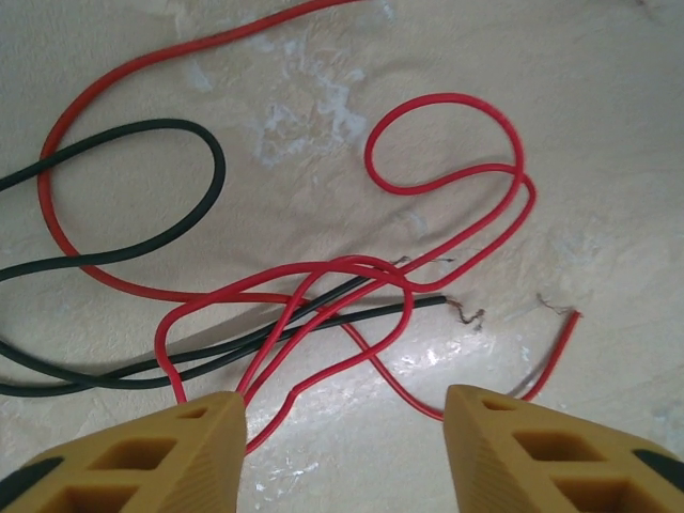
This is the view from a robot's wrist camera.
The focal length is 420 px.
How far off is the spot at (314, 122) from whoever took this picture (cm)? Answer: 14.7 centimetres
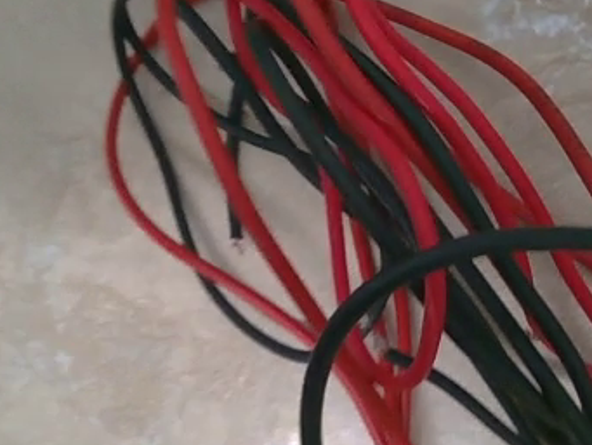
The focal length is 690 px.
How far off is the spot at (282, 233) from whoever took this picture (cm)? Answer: 17.3 centimetres
